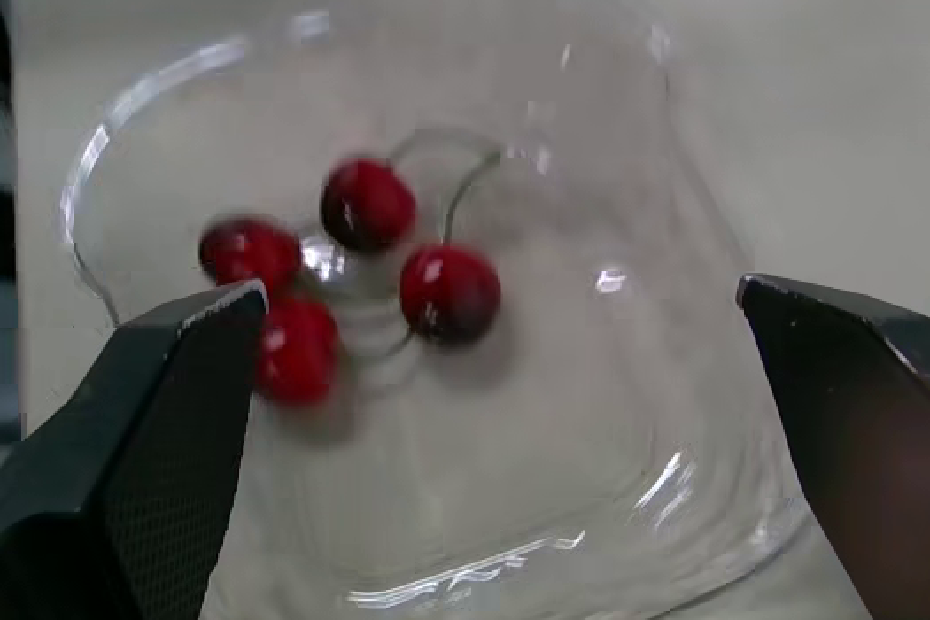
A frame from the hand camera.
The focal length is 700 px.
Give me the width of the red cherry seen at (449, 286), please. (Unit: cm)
2.9 centimetres
